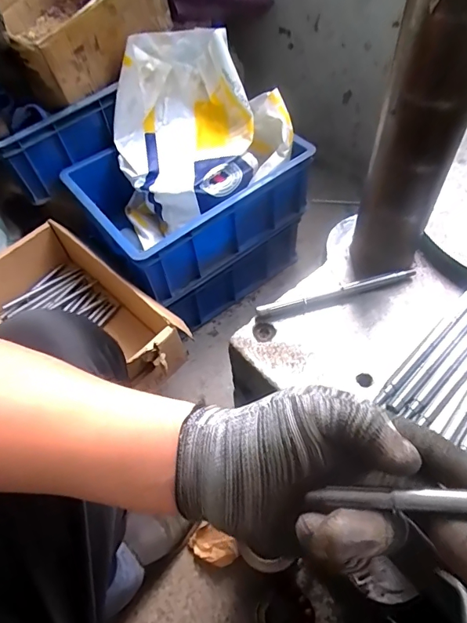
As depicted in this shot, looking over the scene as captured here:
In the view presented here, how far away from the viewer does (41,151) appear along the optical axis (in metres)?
0.795

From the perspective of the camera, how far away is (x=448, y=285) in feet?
1.431

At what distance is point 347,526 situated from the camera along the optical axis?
0.208 m

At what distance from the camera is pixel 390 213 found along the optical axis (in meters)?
0.402

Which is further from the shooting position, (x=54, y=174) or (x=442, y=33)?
(x=54, y=174)

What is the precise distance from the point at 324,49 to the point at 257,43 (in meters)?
0.173

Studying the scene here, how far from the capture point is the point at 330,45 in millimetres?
1038

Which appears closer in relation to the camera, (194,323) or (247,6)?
(194,323)

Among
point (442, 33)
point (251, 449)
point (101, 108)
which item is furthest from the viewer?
point (101, 108)

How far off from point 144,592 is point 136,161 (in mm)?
778

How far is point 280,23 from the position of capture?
108.0 centimetres

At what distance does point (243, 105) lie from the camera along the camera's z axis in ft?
2.709

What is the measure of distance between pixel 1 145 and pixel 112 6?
0.290m

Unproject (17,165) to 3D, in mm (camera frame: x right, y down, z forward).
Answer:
(-384, -259, 793)

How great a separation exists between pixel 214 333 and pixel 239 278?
0.134 metres

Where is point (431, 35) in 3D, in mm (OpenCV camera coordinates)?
(122, -170, 274)

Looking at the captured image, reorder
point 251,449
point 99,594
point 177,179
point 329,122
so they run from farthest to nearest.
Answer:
1. point 329,122
2. point 177,179
3. point 99,594
4. point 251,449

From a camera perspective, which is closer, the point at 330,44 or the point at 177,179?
the point at 177,179

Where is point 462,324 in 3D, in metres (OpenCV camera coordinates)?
(0.210, 0.012, 0.408)

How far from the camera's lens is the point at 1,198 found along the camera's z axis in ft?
3.096

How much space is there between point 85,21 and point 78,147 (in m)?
0.205

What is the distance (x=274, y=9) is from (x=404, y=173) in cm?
94.4

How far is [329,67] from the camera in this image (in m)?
1.076
